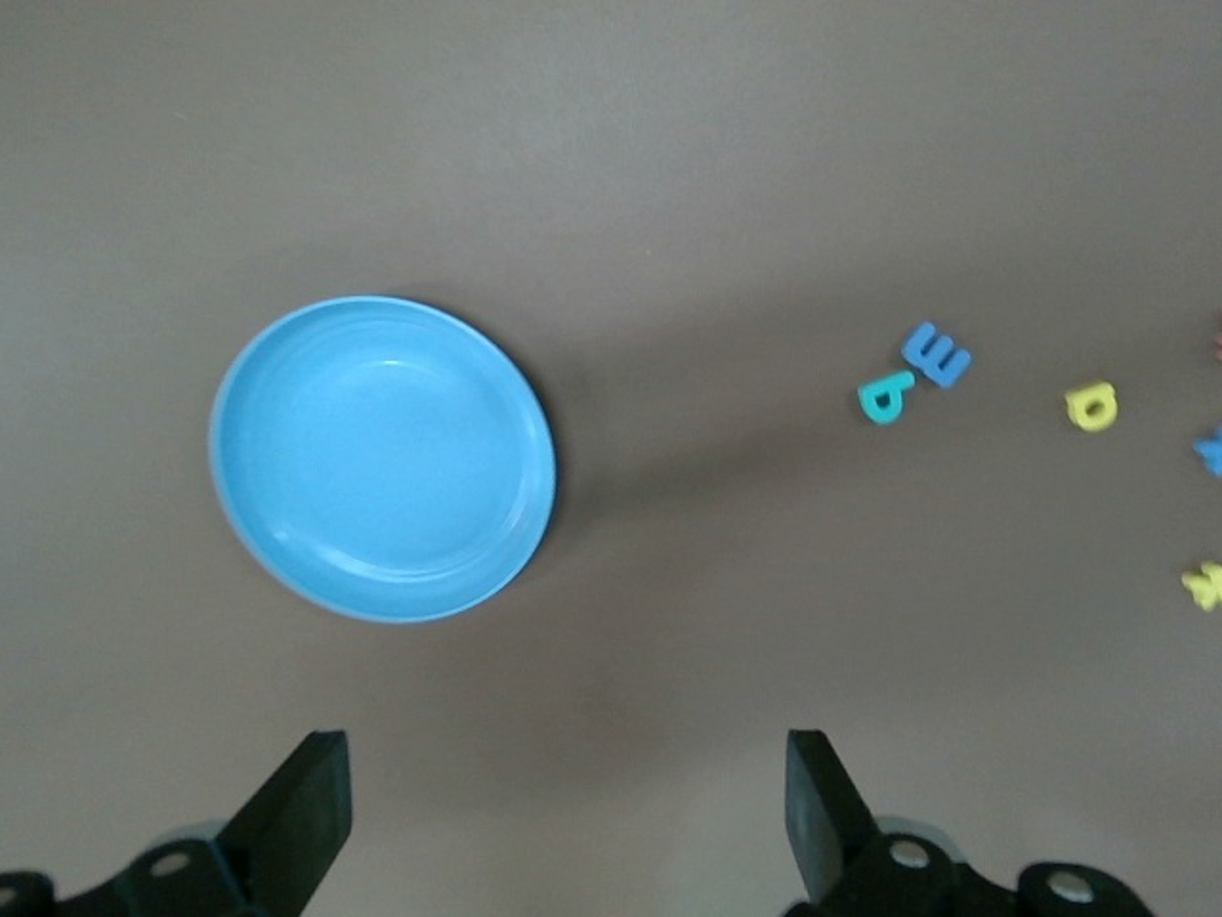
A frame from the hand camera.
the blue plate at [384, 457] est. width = 7.8 inches.
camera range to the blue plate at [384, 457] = 17.5 inches.
